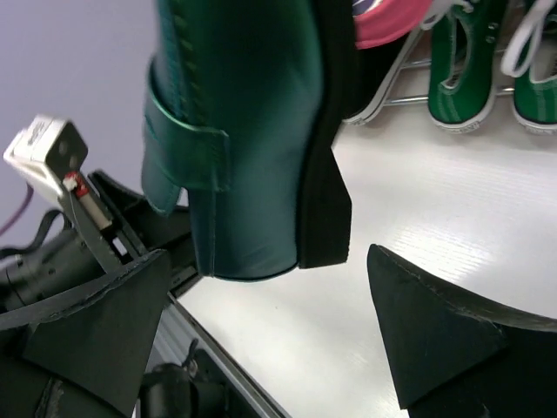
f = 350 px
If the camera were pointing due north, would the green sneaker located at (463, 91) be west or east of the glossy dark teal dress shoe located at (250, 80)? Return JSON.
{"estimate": "east"}
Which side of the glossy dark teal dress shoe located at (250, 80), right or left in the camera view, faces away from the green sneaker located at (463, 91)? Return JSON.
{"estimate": "left"}
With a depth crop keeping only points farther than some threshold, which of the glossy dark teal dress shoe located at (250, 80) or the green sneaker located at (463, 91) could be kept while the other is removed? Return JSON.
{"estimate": "the green sneaker"}
